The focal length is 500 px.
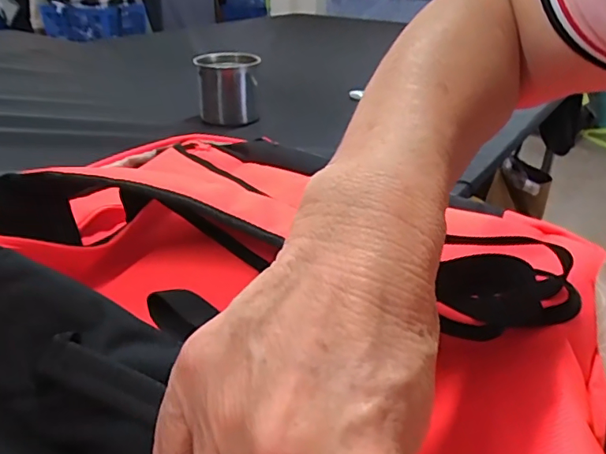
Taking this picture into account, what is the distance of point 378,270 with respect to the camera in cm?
16.3

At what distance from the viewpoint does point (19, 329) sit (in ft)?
0.923

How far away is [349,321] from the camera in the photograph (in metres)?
0.156

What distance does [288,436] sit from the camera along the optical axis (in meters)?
0.137

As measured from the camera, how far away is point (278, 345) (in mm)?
156

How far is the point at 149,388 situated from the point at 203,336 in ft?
0.346

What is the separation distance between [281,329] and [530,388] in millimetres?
190

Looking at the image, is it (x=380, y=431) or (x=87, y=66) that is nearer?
(x=380, y=431)

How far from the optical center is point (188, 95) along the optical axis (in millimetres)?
1312

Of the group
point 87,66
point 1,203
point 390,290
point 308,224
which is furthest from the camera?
point 87,66

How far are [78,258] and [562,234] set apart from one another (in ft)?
1.333

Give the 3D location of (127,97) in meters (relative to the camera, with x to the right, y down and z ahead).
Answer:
(-0.426, -0.315, 1.220)

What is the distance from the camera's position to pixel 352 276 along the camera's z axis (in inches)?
6.43

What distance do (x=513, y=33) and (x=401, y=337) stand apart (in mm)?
194

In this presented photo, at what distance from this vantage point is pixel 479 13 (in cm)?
26.5

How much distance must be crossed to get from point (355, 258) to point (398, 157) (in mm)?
50

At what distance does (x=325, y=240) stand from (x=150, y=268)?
0.854ft

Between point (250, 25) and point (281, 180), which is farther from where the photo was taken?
point (250, 25)

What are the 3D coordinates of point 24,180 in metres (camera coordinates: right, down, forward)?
(-0.206, -0.034, 0.372)

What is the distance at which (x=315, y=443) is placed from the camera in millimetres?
136

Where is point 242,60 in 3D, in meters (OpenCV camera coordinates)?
(-0.097, -0.269, 0.811)

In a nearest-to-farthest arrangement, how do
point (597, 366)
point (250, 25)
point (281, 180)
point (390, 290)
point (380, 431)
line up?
point (380, 431) → point (390, 290) → point (597, 366) → point (281, 180) → point (250, 25)

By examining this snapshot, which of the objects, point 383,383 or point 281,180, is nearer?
point 383,383
